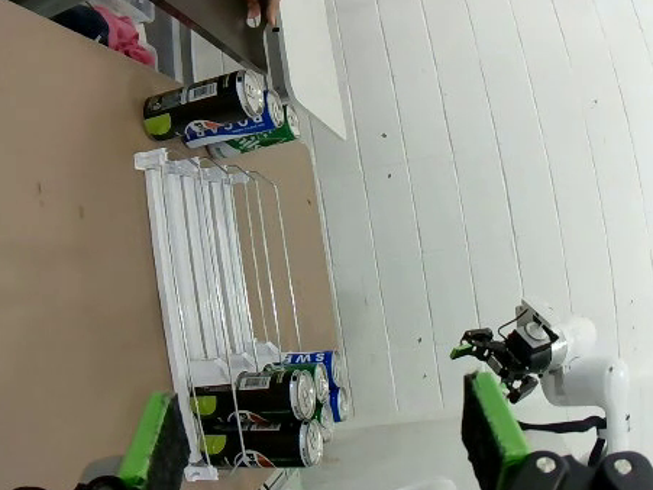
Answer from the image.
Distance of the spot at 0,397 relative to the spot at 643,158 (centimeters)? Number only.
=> 222.3
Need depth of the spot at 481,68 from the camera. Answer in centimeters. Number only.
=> 204.7
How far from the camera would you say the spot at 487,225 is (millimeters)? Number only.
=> 2037
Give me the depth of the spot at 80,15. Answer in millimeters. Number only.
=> 1449
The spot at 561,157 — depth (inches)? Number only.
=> 77.1
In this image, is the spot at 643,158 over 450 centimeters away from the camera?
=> no
